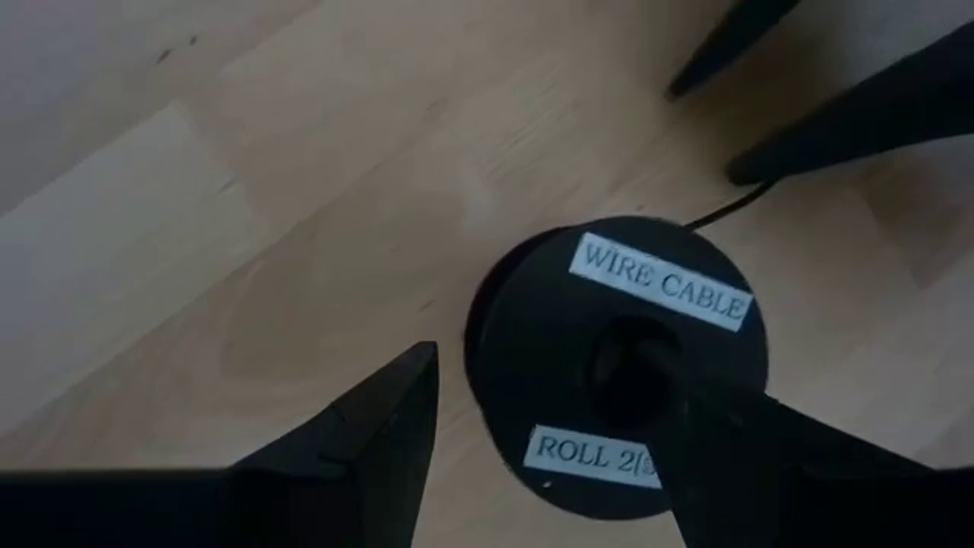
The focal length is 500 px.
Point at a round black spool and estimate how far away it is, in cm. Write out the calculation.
Location: (563, 378)
Edges: (514, 472), (701, 237)
Apparent size = √((701 - 514)² + (472 - 237)²) = 300 px
Physical size ≈ 6.6 cm
Distance from the camera = focal length · physical size / apparent size = 500 · 6.6 / 300 = 11.0 cm
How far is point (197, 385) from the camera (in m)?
0.13
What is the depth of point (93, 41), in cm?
12.0
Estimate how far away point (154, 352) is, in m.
0.12
